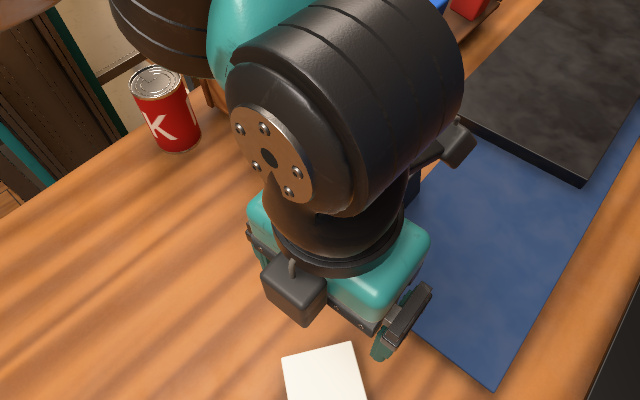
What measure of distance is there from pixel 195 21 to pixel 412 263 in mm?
147

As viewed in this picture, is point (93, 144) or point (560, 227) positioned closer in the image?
point (560, 227)

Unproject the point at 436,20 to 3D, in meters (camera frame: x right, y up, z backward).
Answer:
(0.037, 0.057, -0.128)

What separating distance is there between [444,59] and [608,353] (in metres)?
0.443

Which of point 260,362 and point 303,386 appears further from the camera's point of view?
point 260,362

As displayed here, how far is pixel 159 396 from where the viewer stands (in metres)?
0.419

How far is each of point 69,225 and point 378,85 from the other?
0.550m

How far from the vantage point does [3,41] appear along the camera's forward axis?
0.714m

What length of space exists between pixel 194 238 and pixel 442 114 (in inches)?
17.43

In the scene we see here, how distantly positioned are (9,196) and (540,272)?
1755 millimetres

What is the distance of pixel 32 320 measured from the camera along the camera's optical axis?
1.528 feet

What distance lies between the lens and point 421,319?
44.8 centimetres

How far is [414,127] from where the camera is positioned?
0.416ft

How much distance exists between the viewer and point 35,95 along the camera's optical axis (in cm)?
80.3

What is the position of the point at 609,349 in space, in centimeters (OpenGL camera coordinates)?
(30.4, -15.7, -42.5)

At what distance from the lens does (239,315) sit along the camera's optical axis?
0.466m

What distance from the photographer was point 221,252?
51.1 centimetres

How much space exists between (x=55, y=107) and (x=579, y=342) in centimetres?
99.2

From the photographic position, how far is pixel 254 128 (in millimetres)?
128

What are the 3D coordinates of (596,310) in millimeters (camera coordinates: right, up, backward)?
(316, -126, -463)

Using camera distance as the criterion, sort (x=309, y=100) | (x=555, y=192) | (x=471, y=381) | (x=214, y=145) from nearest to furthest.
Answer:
(x=309, y=100)
(x=471, y=381)
(x=555, y=192)
(x=214, y=145)

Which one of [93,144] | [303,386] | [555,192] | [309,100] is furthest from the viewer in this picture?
[93,144]

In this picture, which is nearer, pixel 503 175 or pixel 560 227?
pixel 560 227
